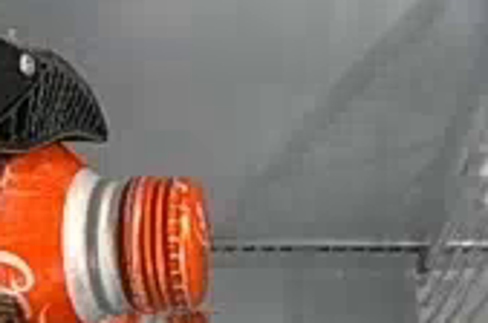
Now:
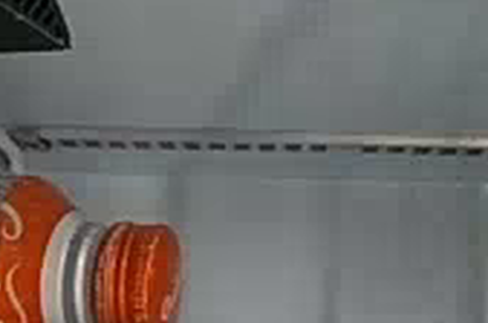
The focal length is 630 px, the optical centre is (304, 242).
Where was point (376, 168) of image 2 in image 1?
[329, 262]
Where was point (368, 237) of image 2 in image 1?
[324, 313]
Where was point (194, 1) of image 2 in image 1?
[210, 163]
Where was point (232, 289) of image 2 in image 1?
out of view
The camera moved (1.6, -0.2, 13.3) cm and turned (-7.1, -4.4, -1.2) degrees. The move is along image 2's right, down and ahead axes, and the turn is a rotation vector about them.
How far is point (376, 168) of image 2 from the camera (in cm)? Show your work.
Match in image 1: (329, 262)
Lens distortion: small
With the camera's turn undone = (329, 262) rotated by (7.1, 4.4, 1.2) degrees = (378, 185)
Disparity in y = 185 - 168 = 17 px
Pixels from centre = 185 - 242 = -57 px
Depth = (focal length · move down - pixels from centre · move ahead) / disparity = (630 · (-0.2) - (-57) · 13.3) / 17 = (-126 - (-758.1)) / 17 = 632.1 / 17 = 37.2 cm
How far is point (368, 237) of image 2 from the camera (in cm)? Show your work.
Match in image 1: (324, 313)
Lens distortion: small
With the camera's turn undone = (324, 313) rotated by (7.1, 4.4, 1.2) degrees = (372, 236)
Disparity in x = 372 - 368 = 4 px, too small to triangulate
Depth ≈ 36.5 cm
